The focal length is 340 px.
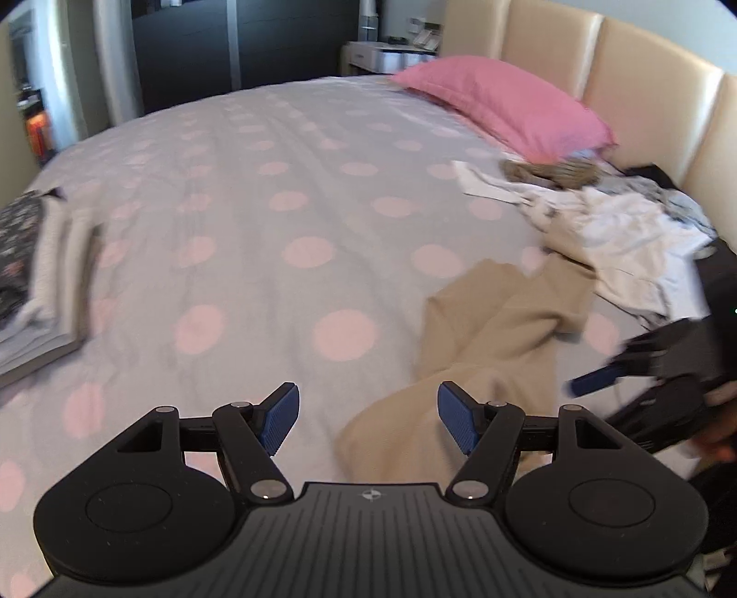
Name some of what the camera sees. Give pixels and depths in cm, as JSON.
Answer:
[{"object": "pink pillow", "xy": [507, 101], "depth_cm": 82.1}, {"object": "dotted bed cover", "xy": [258, 193], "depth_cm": 57.6}]

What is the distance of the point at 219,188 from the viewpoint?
1.926ft

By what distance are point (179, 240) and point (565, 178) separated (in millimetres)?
761

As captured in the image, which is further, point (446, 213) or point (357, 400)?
point (446, 213)

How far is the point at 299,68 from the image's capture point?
1.933m

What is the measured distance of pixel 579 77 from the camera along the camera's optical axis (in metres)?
0.834

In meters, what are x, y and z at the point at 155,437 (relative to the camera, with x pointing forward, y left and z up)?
(0.077, 0.060, -0.036)

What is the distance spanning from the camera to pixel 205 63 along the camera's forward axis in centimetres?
164.3

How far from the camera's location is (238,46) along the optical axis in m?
1.650

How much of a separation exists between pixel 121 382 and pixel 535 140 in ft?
3.342

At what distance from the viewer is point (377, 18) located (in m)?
1.838

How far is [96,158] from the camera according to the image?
769 millimetres

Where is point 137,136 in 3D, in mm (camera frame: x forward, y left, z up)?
(857, 787, 574)

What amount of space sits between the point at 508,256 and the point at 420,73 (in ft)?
3.087

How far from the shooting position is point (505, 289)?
0.421 m

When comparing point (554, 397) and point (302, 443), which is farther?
point (554, 397)

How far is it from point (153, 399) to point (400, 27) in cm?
251.7

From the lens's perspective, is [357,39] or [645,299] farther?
[357,39]
